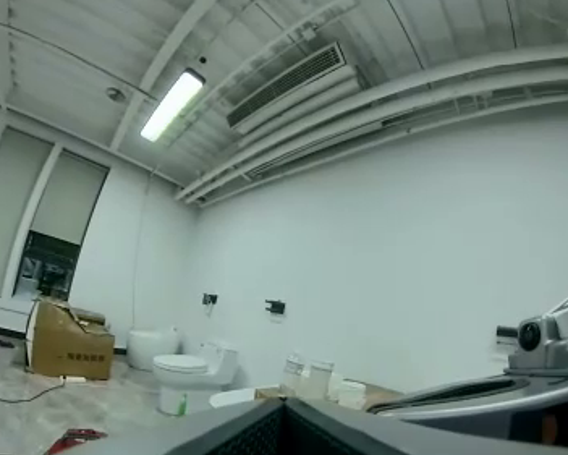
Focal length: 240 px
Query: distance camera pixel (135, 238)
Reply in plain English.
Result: From the viewpoint of this photo, pixel (135, 238) is 328.9 centimetres away.
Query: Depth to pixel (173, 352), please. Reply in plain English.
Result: Pixel (173, 352) is at a depth of 267.1 centimetres.
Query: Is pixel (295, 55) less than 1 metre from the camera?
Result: nope
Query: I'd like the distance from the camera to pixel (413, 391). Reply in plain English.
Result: In this image, the depth of pixel (413, 391) is roughly 114.0 centimetres.
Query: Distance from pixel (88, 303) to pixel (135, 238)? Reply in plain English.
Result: The distance from pixel (135, 238) to pixel (88, 303) is 113.3 centimetres.
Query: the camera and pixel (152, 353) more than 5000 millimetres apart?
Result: nope
